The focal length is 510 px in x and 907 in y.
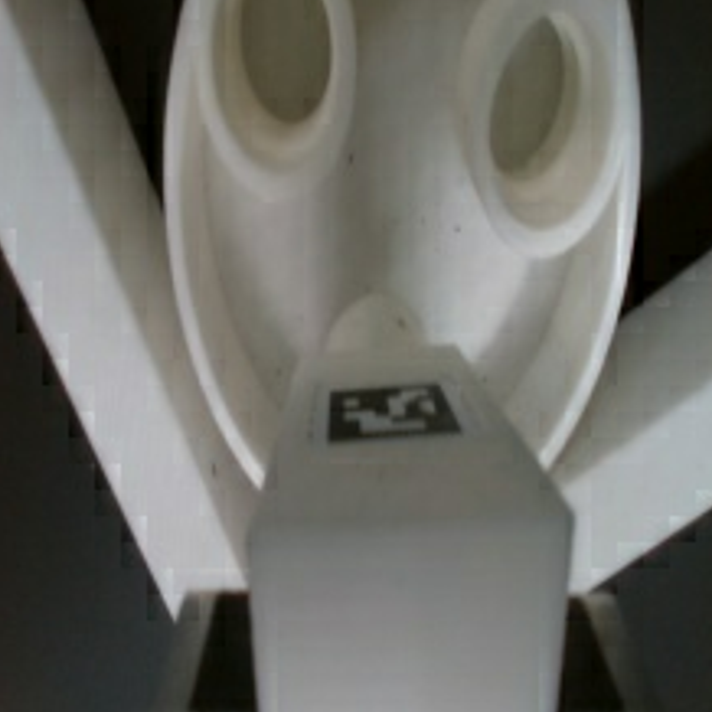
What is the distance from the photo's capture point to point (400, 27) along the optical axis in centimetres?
12.3

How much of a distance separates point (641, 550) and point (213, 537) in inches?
4.27

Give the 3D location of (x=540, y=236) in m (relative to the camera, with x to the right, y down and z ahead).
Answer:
(0.041, -0.015, 0.114)

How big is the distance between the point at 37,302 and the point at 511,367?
11.5cm

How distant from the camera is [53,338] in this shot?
11.8 centimetres

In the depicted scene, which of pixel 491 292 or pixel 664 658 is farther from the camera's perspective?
pixel 664 658

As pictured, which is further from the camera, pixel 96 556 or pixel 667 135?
pixel 96 556

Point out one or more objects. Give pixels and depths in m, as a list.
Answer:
- seat (383, 223): 0.134 m

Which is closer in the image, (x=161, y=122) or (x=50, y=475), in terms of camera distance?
(x=161, y=122)

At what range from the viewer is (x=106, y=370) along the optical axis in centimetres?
12.1

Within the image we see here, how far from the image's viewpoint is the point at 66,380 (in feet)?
0.398

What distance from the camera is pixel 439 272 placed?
137mm

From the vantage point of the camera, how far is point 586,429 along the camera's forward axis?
13.1cm

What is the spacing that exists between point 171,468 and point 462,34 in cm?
9.2

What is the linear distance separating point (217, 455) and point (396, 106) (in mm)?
69

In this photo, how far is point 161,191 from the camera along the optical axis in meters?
0.139

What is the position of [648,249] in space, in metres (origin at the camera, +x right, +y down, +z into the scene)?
(0.081, -0.017, 0.143)

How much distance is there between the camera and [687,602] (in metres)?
0.173
